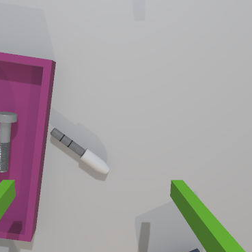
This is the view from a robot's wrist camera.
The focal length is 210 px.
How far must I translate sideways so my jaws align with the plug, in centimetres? Left: 0.7 centimeters
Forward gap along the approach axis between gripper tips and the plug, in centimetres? Roughly 3.6 centimeters
